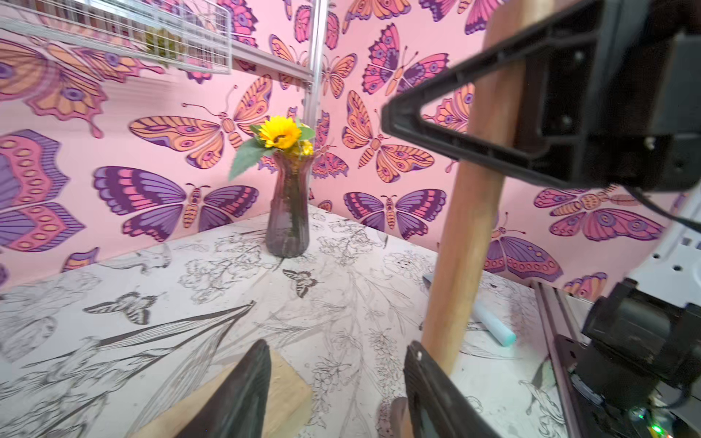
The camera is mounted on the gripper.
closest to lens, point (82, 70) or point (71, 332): Point (71, 332)
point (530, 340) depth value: 16.7 inches
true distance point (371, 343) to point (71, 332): 15.7 inches
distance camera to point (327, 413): 10.8 inches
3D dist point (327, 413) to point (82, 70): 23.5 inches
